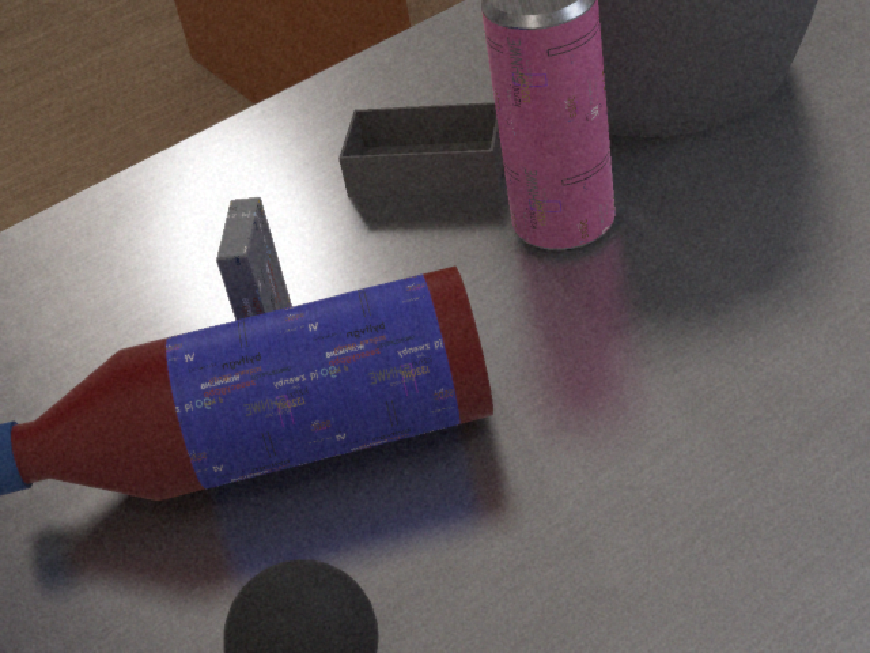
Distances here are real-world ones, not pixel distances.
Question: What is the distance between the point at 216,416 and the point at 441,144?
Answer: 0.274 m

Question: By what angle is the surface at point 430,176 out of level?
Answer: 90 degrees

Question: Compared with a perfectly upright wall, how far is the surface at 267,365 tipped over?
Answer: 61 degrees

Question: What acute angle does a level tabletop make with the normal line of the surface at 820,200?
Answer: 90 degrees

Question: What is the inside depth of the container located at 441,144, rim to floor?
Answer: 0.024 m

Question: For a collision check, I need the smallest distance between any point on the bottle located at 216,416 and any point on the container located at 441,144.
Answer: 0.124 m

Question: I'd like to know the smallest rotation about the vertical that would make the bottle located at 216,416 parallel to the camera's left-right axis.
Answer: 12 degrees

